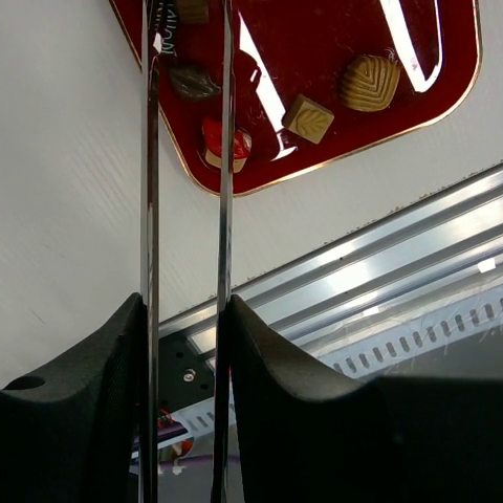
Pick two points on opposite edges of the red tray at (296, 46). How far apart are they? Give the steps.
Actual span ≈ 12.3 cm
Edge pixels: (236, 97), (464, 97)
Apparent span = 464 − 236 = 228 px
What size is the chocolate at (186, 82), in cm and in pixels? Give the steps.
Actual span ≈ 2.3 cm
Edge pixels: (171, 82), (213, 82)
Apparent span = 213 − 171 = 42 px
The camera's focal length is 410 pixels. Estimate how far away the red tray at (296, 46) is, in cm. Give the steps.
Distance = focal length × actual span ÷ apparent span = 410 × 12.3 ÷ 228 = 22.1 cm
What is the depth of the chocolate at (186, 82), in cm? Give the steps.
Distance = focal length × actual span ÷ apparent span = 410 × 2.3 ÷ 42 = 22.5 cm
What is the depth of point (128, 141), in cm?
25.9
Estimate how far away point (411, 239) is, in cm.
28.6
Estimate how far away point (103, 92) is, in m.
0.245
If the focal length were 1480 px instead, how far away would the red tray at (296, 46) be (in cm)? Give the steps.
Distance = focal length × actual span ÷ apparent span = 1480 × 12.3 ÷ 228 = 79.8 cm
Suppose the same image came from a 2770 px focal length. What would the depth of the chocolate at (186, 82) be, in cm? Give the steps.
Distance = focal length × actual span ÷ apparent span = 2770 × 2.3 ÷ 42 = 151.7 cm
